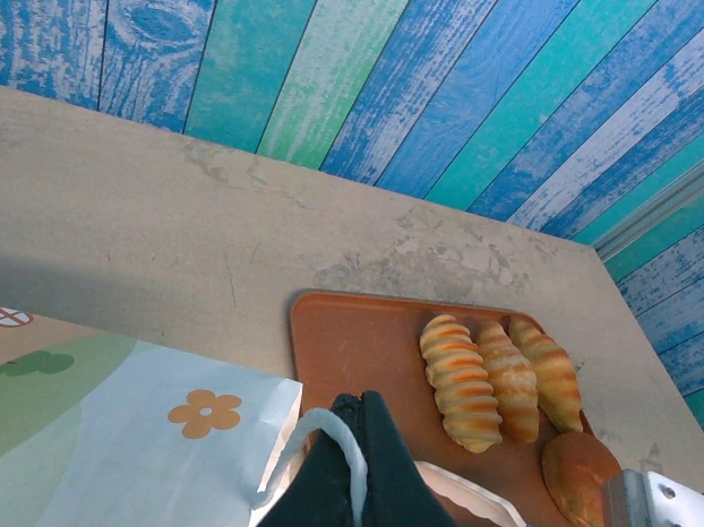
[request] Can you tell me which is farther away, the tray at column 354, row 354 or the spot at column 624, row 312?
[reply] The spot at column 624, row 312
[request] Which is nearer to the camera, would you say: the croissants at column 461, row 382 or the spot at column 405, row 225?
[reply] The croissants at column 461, row 382
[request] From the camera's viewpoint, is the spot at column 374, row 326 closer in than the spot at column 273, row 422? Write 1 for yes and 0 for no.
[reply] 0
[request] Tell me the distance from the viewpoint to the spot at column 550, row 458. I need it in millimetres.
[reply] 470 mm
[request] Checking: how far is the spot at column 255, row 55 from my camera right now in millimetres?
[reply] 499 mm
